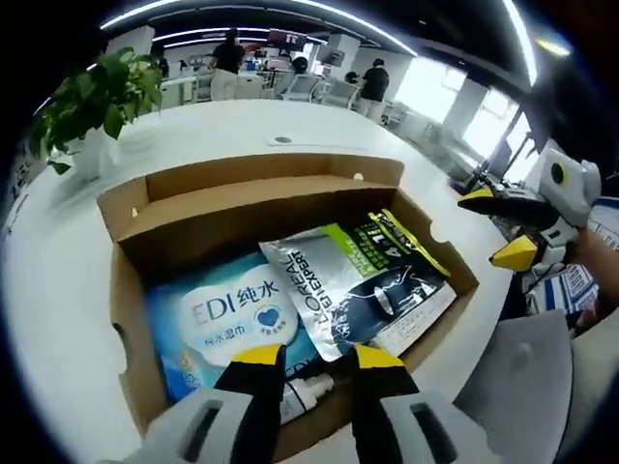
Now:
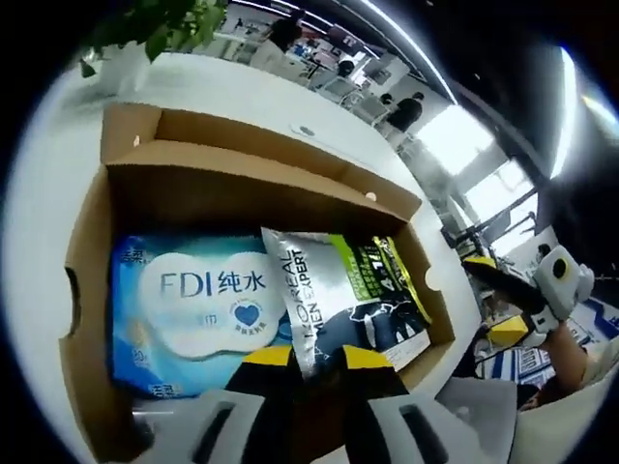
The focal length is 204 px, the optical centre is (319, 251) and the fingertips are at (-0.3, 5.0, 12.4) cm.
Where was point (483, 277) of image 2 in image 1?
[483, 210]
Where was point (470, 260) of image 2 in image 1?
[465, 198]
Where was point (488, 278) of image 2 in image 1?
[489, 209]
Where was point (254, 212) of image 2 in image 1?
[253, 231]
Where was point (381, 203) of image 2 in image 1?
[368, 180]
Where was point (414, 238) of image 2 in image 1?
[408, 200]
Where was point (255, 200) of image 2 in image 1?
[250, 221]
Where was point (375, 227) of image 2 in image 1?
[369, 204]
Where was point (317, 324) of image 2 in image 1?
[329, 309]
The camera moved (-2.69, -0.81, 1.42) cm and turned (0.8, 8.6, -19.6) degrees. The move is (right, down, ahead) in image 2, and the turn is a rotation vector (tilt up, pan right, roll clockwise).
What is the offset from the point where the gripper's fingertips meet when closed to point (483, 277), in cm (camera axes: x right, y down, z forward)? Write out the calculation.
In image 1: (483, 210)
Lens distortion: large, but it has little effect on this depth
Corrected for the turn = (483, 210) rotated by (-0.8, -8.6, 19.6) degrees = (441, 264)
Parallax in x = 441 − 483 = -42 px
Pixels from centre = 441 − 319 = 122 px
Depth = (focal length × move right − pixels from centre × move ahead) / parallax = (204 × (-2.69) − 122 × 1.42) / (-42) = (-548.76 − 173.24) / (-42) = -722 / (-42) = 17.2 cm
Right of the camera ≈ 18.2 cm
Down from the camera ≈ 2.9 cm
From the fingertips = (right, down, depth) − fingertips = (18.2, 2.9, 17.2) − (-0.3, 5.0, 12.4) = (18.5, -2.1, 4.8) cm
Between the fingers? no
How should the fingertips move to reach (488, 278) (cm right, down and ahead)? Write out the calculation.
In image 1: (489, 209)
Lens distortion: large, but it has little effect on this depth
Corrected for the turn = (489, 209) rotated by (-0.8, -8.6, 19.6) degrees = (446, 264)
Parallax in x = 446 − 488 = -42 px
Pixels from centre = 446 − 319 = 127 px
Depth = (focal length × move right − pixels from centre × move ahead) / parallax = (204 × (-2.69) − 127 × 1.42) / (-42) = (-548.76 − 180.34) / (-42) = -729.1 / (-42) = 17.4 cm
Right of the camera ≈ 19.6 cm
Down from the camera ≈ 3.1 cm
From the fingertips = (right, down, depth) − fingertips = (19.6, 3.1, 17.4) − (-0.3, 5.0, 12.4) = (19.9, -1.9, 5.0) cm
Between the fingers? no
